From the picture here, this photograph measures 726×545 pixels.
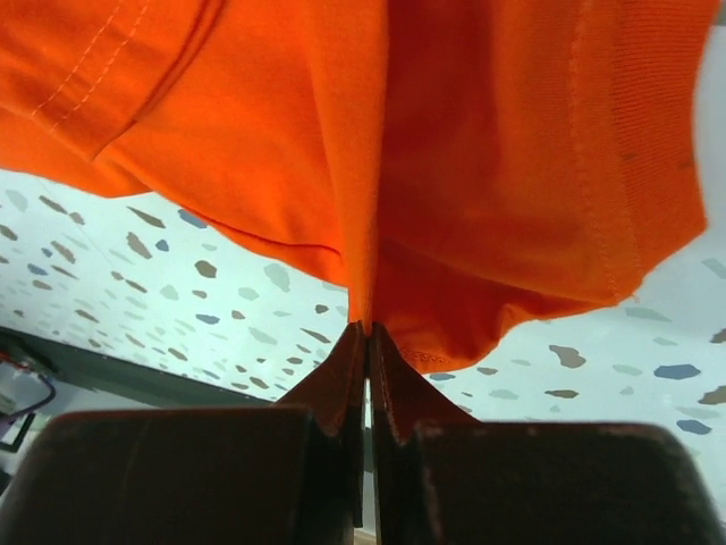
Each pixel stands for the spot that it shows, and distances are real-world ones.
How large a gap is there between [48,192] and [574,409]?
288mm

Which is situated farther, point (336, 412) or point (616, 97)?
point (616, 97)

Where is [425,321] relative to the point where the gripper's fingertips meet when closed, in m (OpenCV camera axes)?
(0.022, -0.002, 0.018)

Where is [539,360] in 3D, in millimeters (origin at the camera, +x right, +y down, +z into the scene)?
(77, 37, 204)

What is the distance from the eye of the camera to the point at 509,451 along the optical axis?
3.2 cm

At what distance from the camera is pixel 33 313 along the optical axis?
39.1cm

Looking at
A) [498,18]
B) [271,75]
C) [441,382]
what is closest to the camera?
[498,18]

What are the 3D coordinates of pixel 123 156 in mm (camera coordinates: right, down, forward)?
(-90, -45, 160)

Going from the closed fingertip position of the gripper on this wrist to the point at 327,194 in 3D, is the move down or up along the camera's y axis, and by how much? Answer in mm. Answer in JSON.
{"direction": "up", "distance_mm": 46}

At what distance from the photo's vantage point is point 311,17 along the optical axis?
10.0 centimetres

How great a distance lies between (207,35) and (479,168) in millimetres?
83

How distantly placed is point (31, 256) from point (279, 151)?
24.4cm

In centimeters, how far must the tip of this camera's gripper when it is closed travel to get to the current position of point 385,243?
3.3

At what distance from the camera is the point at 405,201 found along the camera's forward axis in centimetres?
14.3

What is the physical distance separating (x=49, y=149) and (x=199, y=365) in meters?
0.23

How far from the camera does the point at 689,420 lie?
206 mm

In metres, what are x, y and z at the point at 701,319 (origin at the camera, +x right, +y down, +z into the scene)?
(0.114, 0.014, 0.153)

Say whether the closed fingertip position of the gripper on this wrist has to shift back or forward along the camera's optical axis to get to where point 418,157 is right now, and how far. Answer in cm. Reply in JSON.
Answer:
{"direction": "back", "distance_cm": 1.9}

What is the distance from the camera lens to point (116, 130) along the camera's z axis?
0.15m

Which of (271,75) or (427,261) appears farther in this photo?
(427,261)

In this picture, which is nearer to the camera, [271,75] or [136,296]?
[271,75]

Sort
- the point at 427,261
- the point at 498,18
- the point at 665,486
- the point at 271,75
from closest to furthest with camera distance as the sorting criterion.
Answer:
1. the point at 665,486
2. the point at 498,18
3. the point at 271,75
4. the point at 427,261

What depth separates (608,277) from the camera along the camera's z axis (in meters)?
0.14

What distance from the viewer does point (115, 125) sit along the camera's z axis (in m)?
0.15

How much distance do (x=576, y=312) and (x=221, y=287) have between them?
17.6 centimetres

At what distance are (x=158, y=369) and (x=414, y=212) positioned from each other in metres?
0.36

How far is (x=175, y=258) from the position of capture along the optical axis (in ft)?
0.76
